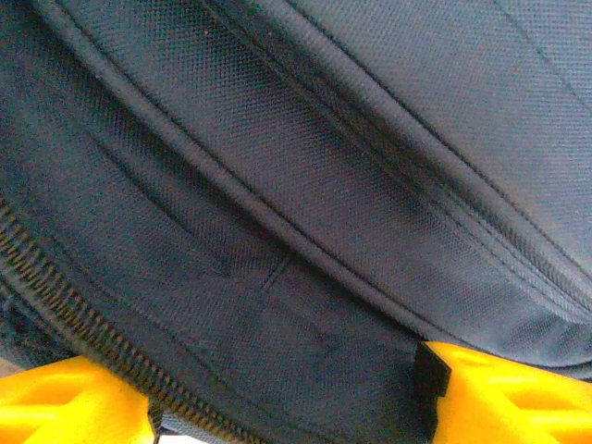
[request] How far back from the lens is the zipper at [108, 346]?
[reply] 3 inches
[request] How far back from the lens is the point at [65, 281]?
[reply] 3 inches
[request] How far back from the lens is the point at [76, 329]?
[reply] 3 inches
